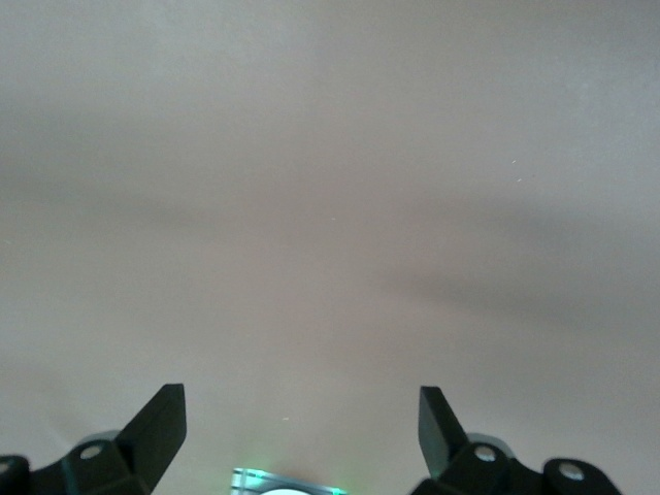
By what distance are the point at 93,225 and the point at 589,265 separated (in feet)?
2.121

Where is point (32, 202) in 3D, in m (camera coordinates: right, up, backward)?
(-0.406, 0.063, -0.534)

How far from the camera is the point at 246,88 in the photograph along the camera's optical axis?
0.458 m

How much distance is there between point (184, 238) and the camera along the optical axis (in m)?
0.531

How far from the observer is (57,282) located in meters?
0.575

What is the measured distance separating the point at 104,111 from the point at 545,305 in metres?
0.605

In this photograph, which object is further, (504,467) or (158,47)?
(158,47)

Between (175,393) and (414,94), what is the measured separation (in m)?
0.404

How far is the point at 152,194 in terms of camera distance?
514mm

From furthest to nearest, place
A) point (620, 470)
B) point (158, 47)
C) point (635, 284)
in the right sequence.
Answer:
point (620, 470), point (635, 284), point (158, 47)

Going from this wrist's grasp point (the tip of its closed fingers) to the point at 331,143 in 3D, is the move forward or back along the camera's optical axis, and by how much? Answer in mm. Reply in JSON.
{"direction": "forward", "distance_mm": 307}

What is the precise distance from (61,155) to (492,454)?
1.929 feet

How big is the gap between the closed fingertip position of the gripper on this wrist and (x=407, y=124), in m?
0.367

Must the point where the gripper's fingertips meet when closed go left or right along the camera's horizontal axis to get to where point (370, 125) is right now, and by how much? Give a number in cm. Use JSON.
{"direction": "right", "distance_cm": 5.5}

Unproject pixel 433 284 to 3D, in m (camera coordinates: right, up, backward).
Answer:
(0.131, -0.046, -0.519)

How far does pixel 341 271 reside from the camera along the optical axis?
526 mm

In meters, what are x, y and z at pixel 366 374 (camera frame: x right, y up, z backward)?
(0.049, -0.183, -0.579)

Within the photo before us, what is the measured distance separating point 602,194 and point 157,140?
536 mm

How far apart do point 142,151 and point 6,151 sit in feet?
0.610

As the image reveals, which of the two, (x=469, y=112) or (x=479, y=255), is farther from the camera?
(x=479, y=255)

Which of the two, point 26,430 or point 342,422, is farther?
point 26,430

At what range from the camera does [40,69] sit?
1.551ft

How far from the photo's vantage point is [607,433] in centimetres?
57.1

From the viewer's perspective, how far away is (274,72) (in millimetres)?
450

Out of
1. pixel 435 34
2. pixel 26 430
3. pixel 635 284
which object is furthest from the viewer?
pixel 26 430

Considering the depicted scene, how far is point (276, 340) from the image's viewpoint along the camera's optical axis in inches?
22.56

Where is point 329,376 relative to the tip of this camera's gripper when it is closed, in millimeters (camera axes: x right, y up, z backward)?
(6, -128, -422)
